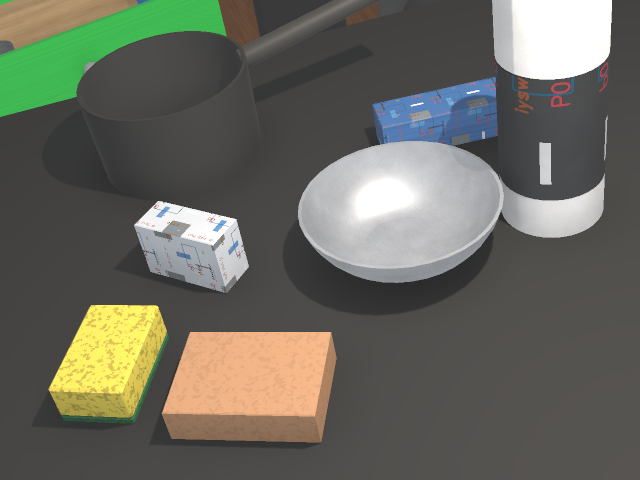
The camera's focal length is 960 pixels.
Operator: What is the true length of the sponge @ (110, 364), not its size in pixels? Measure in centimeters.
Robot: 9.8 centimetres
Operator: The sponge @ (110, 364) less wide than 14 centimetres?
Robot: Yes
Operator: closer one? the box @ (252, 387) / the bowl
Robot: The box
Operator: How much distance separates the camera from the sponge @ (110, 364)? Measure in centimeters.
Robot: 72.9 centimetres
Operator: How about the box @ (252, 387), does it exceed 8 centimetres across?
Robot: Yes
